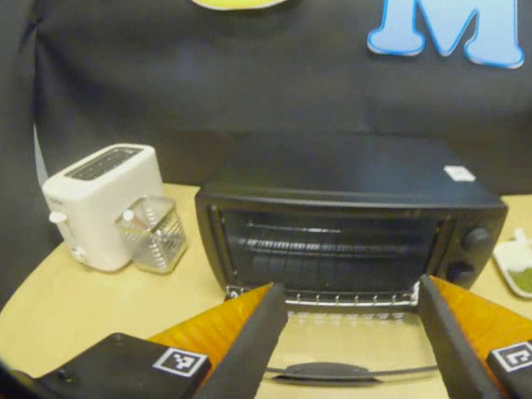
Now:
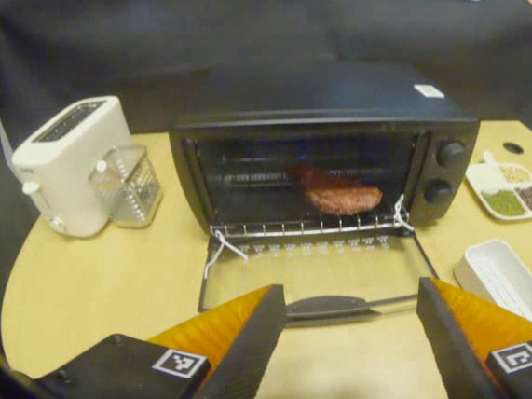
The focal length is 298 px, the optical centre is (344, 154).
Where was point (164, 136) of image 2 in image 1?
[194, 192]
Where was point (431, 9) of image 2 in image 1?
[468, 79]
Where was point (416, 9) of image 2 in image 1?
[453, 79]
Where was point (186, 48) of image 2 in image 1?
[225, 105]
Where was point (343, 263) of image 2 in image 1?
[355, 334]
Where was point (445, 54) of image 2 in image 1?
[481, 127]
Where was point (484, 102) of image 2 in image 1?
[519, 174]
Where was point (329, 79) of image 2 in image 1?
[360, 154]
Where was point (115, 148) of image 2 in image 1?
[146, 197]
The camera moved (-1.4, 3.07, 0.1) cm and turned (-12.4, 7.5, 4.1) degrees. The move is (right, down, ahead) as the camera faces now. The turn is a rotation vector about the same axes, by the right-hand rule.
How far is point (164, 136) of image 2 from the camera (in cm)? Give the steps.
Match in image 1: (194, 192)
Lens distortion: too large to triangulate
Depth ≈ 63.9 cm
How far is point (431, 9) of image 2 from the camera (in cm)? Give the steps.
Match in image 1: (468, 79)
Lens distortion: too large to triangulate
Depth ≈ 56.1 cm
